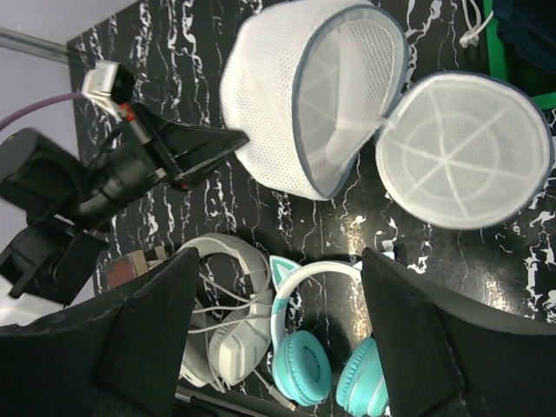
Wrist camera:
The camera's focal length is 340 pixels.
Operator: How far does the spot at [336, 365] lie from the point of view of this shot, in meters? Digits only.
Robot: 0.471
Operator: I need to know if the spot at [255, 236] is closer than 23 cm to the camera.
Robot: No
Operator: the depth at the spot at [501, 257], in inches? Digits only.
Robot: 14.0
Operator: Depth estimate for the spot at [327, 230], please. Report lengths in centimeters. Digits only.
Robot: 46.1
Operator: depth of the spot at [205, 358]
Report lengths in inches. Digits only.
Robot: 19.9
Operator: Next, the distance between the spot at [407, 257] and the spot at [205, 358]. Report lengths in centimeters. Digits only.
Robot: 32.7
